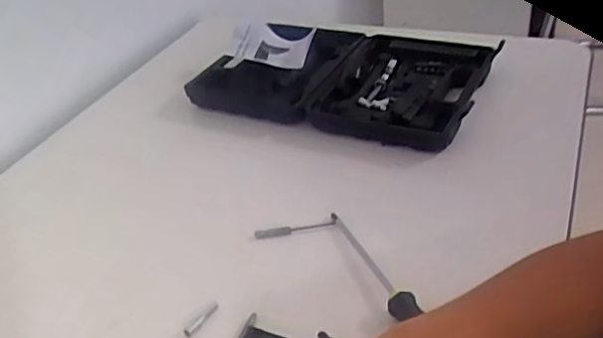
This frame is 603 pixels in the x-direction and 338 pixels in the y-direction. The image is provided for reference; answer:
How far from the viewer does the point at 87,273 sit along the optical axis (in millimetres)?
512

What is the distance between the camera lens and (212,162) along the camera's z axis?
25.35 inches

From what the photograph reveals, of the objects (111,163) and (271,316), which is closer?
(271,316)

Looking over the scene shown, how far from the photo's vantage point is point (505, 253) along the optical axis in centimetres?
62.9

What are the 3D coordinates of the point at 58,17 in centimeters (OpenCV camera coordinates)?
(-34.5, -21.5, 84.7)

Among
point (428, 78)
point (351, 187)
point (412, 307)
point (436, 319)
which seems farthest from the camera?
point (428, 78)

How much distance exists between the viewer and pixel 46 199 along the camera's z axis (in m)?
0.55

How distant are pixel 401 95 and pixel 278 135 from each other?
0.480 feet

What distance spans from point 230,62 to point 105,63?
1.054 ft

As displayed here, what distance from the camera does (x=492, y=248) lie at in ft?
2.03

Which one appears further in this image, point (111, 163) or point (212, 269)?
point (111, 163)

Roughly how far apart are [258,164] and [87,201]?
0.17 metres

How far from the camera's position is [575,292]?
0.38 meters

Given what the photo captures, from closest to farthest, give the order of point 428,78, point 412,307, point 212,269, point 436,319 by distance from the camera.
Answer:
1. point 436,319
2. point 412,307
3. point 212,269
4. point 428,78

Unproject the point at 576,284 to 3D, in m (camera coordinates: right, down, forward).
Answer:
(0.177, 0.074, 0.383)

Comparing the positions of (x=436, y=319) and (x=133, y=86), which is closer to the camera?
(x=436, y=319)

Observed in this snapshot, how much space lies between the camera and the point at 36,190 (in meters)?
0.55

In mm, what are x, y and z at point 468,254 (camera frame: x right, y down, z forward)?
(171, 89, 614)

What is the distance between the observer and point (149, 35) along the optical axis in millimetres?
836

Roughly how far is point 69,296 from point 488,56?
1.670 ft

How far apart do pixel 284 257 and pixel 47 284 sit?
0.651 ft

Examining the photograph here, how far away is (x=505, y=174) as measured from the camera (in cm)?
63.3

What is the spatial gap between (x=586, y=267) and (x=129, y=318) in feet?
1.13
